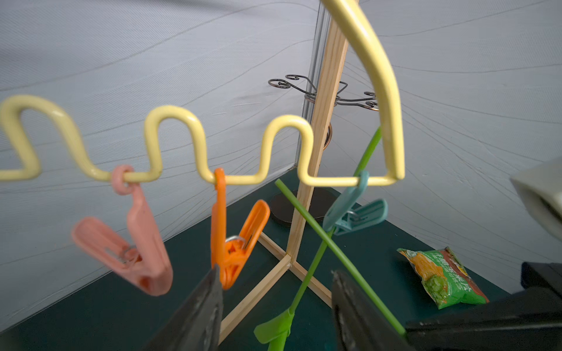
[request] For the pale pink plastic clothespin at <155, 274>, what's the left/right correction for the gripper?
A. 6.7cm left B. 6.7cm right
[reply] A.
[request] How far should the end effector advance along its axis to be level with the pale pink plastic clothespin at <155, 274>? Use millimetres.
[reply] 10mm
